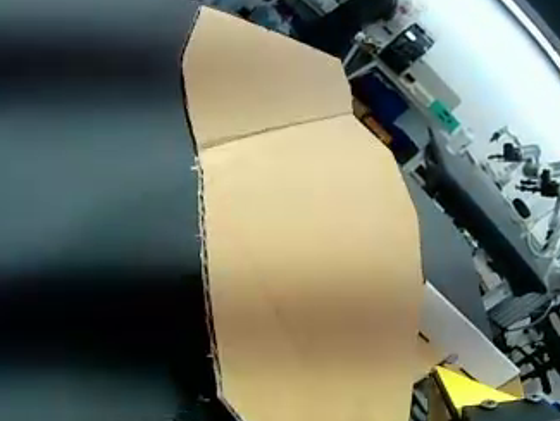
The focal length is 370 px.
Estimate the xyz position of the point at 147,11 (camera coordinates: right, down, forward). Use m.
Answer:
(-0.178, -0.242, 0.383)

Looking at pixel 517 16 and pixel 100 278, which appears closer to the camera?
pixel 100 278

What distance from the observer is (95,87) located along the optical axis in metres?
0.230

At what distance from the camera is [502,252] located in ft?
3.908

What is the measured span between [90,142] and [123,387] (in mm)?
139

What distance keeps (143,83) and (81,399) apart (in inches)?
9.49

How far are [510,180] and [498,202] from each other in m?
2.921

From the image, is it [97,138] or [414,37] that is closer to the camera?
[97,138]

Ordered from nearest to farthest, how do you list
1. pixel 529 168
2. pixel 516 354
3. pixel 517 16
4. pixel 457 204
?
pixel 457 204, pixel 529 168, pixel 516 354, pixel 517 16

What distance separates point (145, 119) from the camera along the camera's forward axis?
245 millimetres

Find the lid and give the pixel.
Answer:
(302, 266)

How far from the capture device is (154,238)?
183mm

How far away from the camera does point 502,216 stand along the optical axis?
1.479 m

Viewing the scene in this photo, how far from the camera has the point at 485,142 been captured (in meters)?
4.155

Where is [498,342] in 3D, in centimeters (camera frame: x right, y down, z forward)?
(114.0, 70.8, 158.9)

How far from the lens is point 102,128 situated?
0.687 ft

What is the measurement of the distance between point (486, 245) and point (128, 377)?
1.369 metres

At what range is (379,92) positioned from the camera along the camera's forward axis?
4.166 metres
